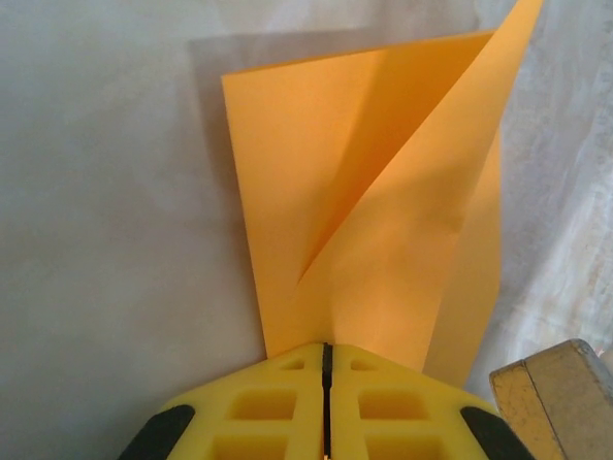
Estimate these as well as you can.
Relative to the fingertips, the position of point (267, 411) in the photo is lower.
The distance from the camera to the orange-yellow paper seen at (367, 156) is 3.4 inches.
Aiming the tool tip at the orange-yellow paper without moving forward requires 0.3 inches right and 1.8 inches up.
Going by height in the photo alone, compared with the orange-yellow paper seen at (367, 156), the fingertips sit lower.
